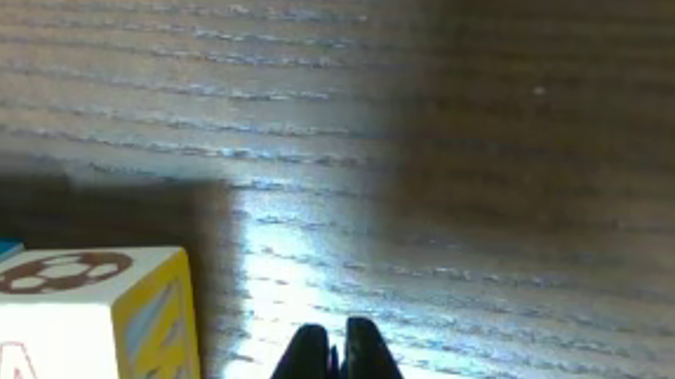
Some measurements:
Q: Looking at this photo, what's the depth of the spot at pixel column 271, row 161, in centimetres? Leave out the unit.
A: 12.8
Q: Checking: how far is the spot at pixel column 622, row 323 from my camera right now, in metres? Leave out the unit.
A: 0.123
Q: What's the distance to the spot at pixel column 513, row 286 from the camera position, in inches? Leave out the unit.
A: 4.9
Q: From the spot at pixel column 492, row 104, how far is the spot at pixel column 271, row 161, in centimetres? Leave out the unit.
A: 3.7
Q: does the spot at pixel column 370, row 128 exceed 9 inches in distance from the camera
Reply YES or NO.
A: NO
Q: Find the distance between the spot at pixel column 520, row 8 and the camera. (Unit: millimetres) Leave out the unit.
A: 117
